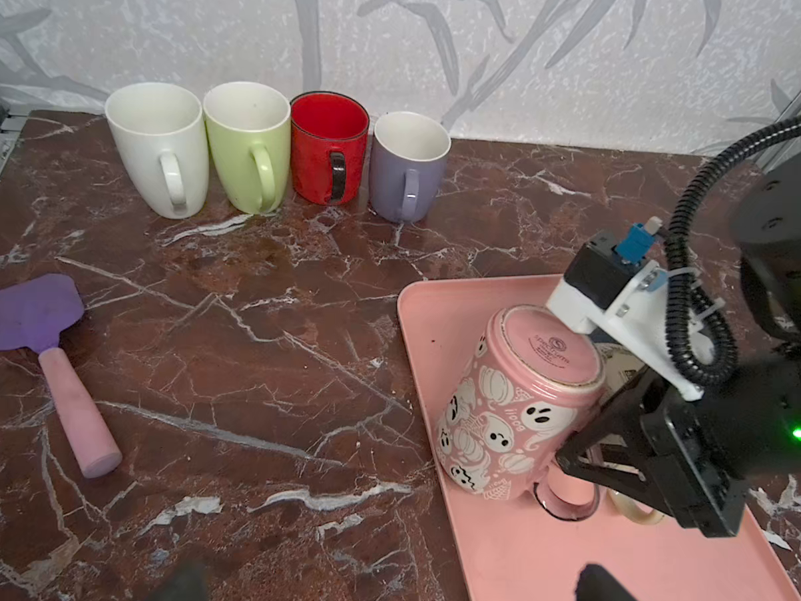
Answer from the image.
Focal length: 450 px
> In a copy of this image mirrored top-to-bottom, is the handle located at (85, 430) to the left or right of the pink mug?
Left.
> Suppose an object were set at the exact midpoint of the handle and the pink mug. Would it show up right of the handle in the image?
Yes.
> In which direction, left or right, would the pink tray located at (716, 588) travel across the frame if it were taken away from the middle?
Right.
